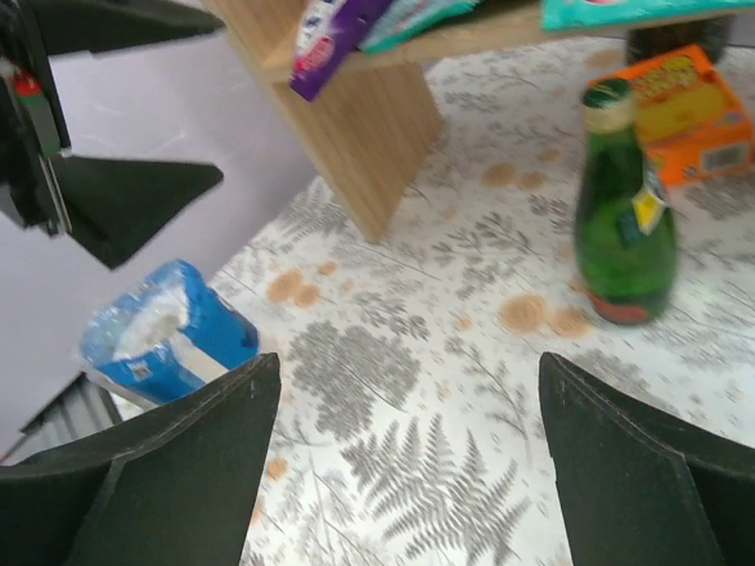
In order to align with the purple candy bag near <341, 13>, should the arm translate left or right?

left

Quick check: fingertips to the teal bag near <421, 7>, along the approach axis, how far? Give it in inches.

9.7 in

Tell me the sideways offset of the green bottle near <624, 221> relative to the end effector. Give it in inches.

5.0 in to the right

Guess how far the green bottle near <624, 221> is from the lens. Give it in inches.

11.8 in

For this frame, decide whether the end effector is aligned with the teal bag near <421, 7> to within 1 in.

yes

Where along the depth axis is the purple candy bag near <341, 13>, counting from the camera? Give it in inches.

12.0 in

